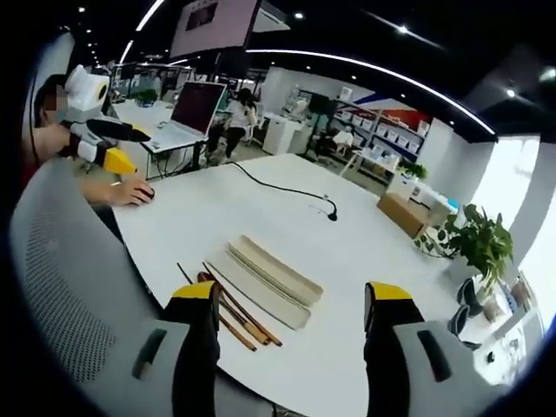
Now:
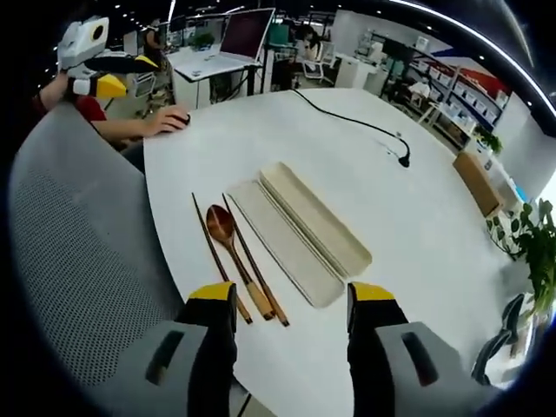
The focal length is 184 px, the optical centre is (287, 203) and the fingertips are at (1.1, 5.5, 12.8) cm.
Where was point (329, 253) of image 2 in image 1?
[292, 291]
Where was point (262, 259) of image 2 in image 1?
[247, 305]
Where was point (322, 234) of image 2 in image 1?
[283, 280]
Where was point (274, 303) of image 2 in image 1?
[266, 333]
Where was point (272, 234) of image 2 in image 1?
[248, 287]
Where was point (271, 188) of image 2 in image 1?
[240, 255]
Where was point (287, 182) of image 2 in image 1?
[249, 249]
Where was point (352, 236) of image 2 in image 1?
[304, 278]
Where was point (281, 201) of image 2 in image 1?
[250, 264]
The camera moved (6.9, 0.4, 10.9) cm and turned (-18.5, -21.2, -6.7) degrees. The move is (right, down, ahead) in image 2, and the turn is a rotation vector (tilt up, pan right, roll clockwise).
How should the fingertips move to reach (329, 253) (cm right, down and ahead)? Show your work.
In image 1: (292, 291)
Lens distortion: too large to triangulate
Depth ≈ 25.7 cm
Right of the camera ≈ 6.2 cm
Down from the camera ≈ 7.2 cm
From the fingertips = (right, down, depth) - fingertips = (6.2, 7.2, 25.7) - (1.1, 5.5, 12.8) = (5.1, 1.7, 12.9) cm
If I closed now, would that point be between the fingertips? no
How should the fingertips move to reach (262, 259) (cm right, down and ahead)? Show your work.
In image 1: (247, 305)
Lens distortion: too large to triangulate
Depth ≈ 25.1 cm
Right of the camera ≈ -3.5 cm
Down from the camera ≈ 7.9 cm
From the fingertips = (right, down, depth) - fingertips = (-3.5, 7.9, 25.1) - (1.1, 5.5, 12.8) = (-4.6, 2.4, 12.3) cm
If I closed now, would that point be between the fingertips? no
